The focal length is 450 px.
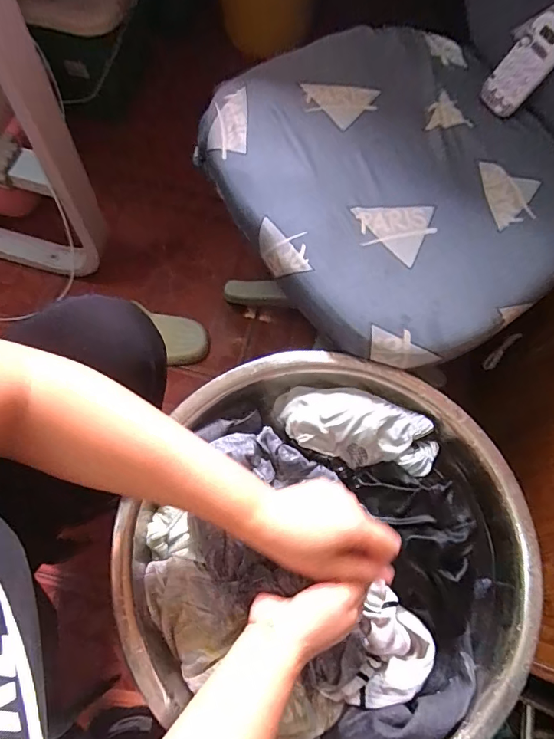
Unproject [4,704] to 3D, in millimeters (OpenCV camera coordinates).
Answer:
(-148, 181, 222)

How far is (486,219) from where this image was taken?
1.636 feet

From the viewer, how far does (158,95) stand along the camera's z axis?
1.07m

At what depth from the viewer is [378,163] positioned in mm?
520

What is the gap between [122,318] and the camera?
39.9 cm

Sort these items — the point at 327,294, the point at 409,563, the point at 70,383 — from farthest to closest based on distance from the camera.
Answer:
the point at 327,294
the point at 409,563
the point at 70,383

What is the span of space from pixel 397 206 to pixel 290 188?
11.5 centimetres

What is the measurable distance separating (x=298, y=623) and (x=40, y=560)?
0.992ft

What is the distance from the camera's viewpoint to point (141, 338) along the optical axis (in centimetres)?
40.8

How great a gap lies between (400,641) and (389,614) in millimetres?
30

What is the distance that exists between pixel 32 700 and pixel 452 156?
613 millimetres

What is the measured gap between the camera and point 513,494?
434 mm

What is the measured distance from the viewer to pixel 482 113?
55.0cm

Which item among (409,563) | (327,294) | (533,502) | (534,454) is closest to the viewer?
(409,563)

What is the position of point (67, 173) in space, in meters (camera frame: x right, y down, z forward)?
(-0.310, -0.284, 0.675)

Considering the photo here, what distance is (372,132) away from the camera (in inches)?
21.10

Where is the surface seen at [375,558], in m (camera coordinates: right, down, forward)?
(0.075, 0.147, 0.340)

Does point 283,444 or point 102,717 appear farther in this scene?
point 102,717

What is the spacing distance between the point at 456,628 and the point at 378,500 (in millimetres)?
130

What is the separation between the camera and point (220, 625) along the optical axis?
14.68 inches

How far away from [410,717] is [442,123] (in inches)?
23.49

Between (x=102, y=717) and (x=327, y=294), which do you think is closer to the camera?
(x=327, y=294)

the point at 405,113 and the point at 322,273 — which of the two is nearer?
the point at 322,273
